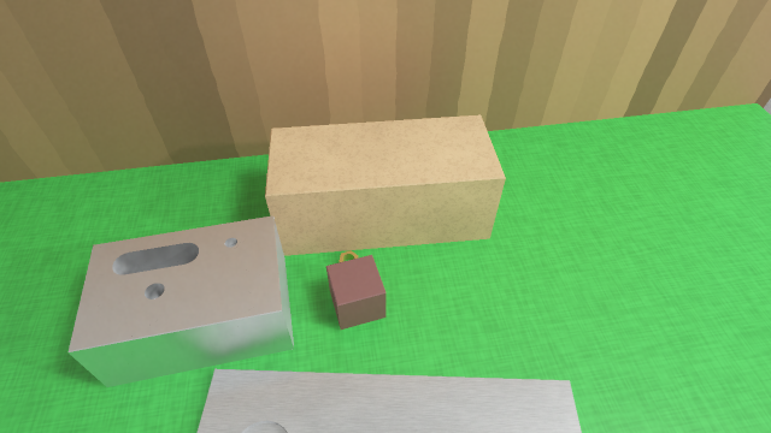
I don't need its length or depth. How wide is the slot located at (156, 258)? Approx. 1.7 cm.
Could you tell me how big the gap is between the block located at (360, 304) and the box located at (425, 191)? Approx. 2.8 cm.
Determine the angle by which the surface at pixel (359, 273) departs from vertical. Approx. 90 degrees.
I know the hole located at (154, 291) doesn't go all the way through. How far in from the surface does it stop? Approx. 1.2 cm.
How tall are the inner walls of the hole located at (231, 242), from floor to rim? Approx. 0.6 cm.
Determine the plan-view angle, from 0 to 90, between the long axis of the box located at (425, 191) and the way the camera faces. Approx. 84 degrees.
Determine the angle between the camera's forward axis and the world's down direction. Approx. 42 degrees.
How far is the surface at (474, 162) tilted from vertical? Approx. 90 degrees.
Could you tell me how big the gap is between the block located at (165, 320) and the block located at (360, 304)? Approx. 2.9 cm.
